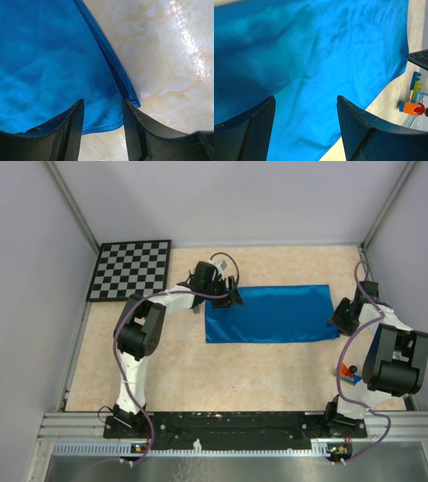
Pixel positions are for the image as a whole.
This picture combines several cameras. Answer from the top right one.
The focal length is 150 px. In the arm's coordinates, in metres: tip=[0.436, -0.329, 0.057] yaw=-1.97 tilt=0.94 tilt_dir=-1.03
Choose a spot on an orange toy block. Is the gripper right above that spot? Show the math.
Orange toy block: pixel (411, 107)
Where the gripper would land: (288, 92)
Offset right in the picture ≈ 0.395 m
Offset up in the picture ≈ -0.100 m
Picture right, in the arm's axes = (cos(yaw), sin(yaw)) = (cos(-1.97), sin(-1.97)) = (-0.389, -0.921)
Picture up, in the arm's axes = (-sin(yaw), cos(yaw)) = (0.921, -0.389)
Move = offset right × picture right + offset up × picture up = 0.395 × (-0.389, -0.921) + (-0.100) × (0.921, -0.389) = (-0.246, -0.325) m
New position = tip + move = (0.436, -0.329) + (-0.246, -0.325) = (0.190, -0.654) m
Distance to move = √((-0.246)² + (-0.325)²) = 0.408 m
Lined up (within 0.02 m)? 0.408 ≥ 0.02, so no
